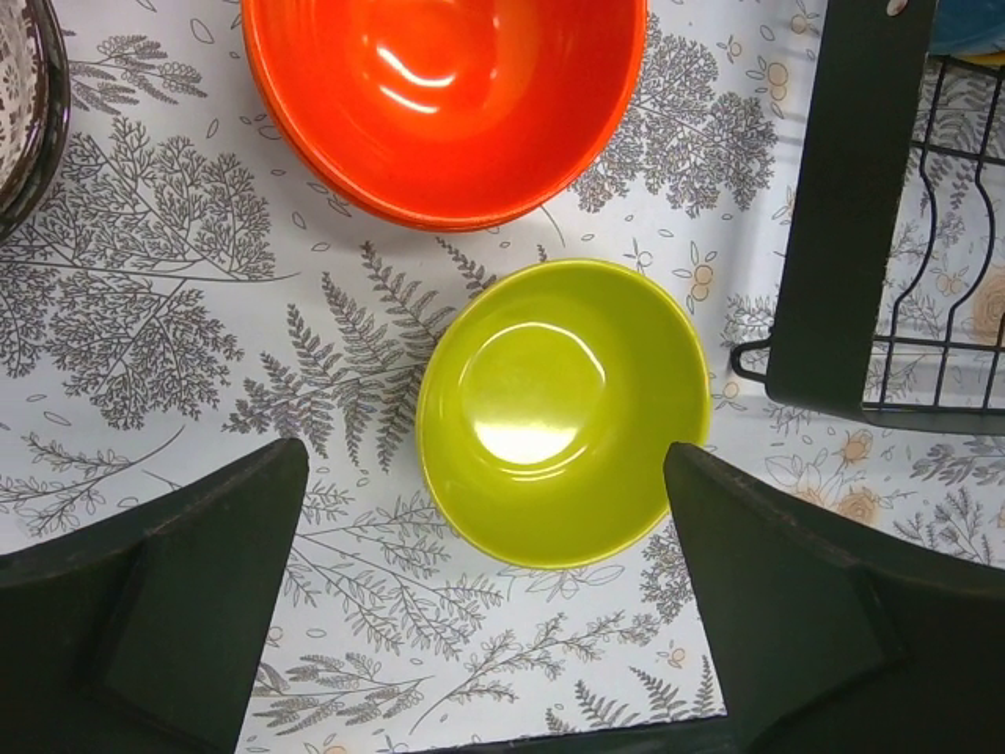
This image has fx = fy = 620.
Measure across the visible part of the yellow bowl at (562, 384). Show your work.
Actual size: about 11.0 cm
Edge pixels: (490, 553), (631, 271)
Size in the image = sqrt((631 - 490)^2 + (553 - 271)^2) = 315 px
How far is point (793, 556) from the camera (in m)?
0.089
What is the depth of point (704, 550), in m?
0.126
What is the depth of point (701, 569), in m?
0.128
